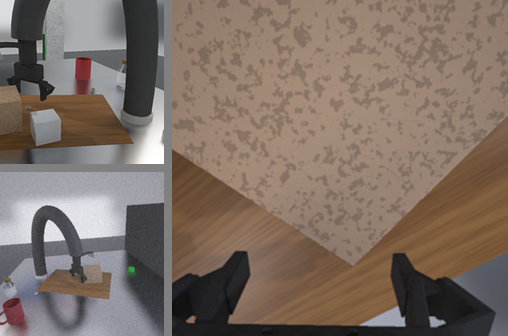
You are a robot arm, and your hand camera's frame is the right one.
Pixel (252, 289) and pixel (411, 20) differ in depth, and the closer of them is pixel (411, 20).
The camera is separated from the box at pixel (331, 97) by 0.075 m.
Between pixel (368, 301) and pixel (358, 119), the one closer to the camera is pixel (358, 119).
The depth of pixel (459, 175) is 0.168 m.
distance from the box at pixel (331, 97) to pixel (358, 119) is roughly 0.011 m
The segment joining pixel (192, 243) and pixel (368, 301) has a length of 0.156 m.
